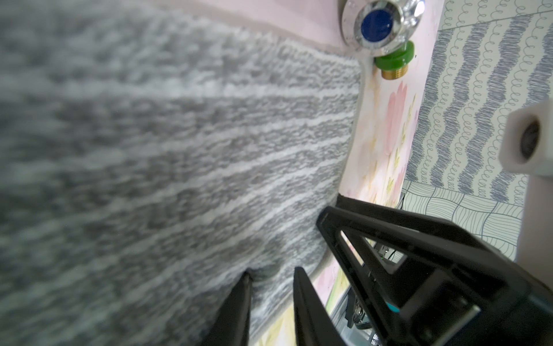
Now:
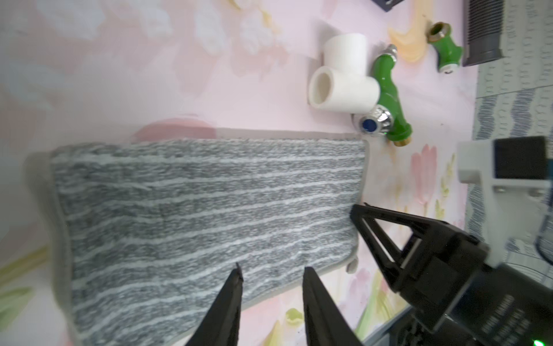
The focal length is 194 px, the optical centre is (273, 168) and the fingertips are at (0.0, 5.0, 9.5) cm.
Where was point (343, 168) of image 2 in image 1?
[328, 117]
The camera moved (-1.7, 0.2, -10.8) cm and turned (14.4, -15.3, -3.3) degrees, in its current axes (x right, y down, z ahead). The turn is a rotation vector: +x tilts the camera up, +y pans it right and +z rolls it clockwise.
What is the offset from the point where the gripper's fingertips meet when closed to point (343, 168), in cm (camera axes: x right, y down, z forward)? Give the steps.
In image 1: (328, 117)
Lens distortion: small
With the camera's turn undone = (328, 117) rotated by (-14.4, 15.3, 3.3) degrees = (389, 169)
Parallax in x = 389 − 343 = 46 px
Pixels from centre = 389 − 273 = 116 px
Depth = (focal length × move right − pixels from centre × move ahead) ÷ parallax = (194 × (-1.7) − 116 × (-10.8)) ÷ 46 = (-329.8 − (-1252.8)) ÷ 46 = 923 ÷ 46 = 20.1 cm
Right of the camera = (x − centre x) × depth ÷ focal length = (343 − 273) × 20.1 ÷ 194 = 7.3 cm
Down from the camera = (y − centre y) × depth ÷ focal length = (168 − 168) × 20.1 ÷ 194 = 0.0 cm
From the fingertips = (right, down, depth) − fingertips = (7.3, 0.0, 20.1) − (0.0, 5.0, 9.5) = (7.3, -5.0, 10.6) cm
Would closing now pinch that exact spot? no
